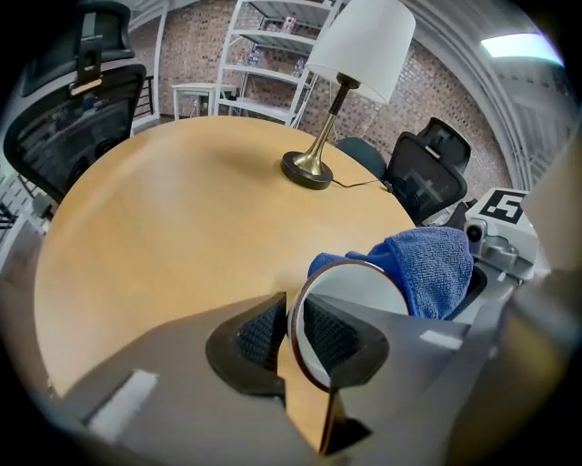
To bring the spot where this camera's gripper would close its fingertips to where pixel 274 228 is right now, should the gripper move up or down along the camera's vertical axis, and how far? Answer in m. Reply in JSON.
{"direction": "up", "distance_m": 0.053}

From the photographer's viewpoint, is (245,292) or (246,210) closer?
(245,292)

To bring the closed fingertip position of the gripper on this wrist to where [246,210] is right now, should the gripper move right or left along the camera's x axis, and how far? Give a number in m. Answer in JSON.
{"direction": "left", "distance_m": 0.079}

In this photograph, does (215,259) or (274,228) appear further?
(274,228)

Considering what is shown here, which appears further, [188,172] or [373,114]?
[373,114]

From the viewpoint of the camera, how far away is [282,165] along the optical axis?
0.292 metres

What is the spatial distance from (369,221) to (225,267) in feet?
0.998

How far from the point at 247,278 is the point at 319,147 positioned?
11.04 inches

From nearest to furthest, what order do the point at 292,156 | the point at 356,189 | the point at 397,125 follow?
the point at 292,156, the point at 356,189, the point at 397,125

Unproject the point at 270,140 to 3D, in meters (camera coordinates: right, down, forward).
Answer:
(-0.073, -0.281, 0.390)

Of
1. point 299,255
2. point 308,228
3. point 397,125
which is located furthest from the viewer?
point 397,125

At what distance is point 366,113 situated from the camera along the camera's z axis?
1.380 m

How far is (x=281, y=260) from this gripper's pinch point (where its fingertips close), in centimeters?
6.9

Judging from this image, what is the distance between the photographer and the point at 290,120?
125.9 centimetres

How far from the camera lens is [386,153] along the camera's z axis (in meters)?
1.675

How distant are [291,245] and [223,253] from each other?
90mm

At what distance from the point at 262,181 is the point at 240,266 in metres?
0.169

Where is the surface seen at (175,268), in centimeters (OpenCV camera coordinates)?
(-13.1, 4.4, 12.2)

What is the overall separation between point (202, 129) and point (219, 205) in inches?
13.52

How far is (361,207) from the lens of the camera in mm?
321

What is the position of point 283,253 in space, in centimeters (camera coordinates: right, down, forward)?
(-1.4, 3.3, 18.1)

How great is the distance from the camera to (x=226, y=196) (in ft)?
0.674

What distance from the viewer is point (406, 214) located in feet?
1.422

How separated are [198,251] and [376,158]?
3.546 ft

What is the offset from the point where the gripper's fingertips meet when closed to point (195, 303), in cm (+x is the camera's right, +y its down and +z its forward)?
(-10.7, 2.2, 0.1)

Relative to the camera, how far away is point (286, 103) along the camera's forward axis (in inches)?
60.16

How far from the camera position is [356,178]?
0.424 meters
